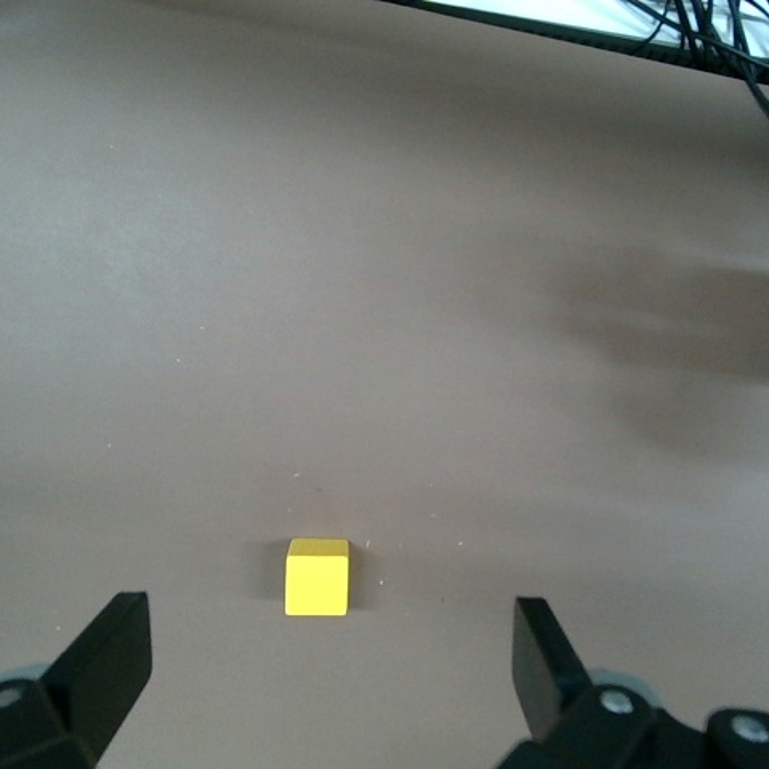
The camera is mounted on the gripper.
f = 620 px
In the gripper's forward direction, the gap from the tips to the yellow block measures 31.6 cm.
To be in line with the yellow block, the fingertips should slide 3.6 cm to the left.
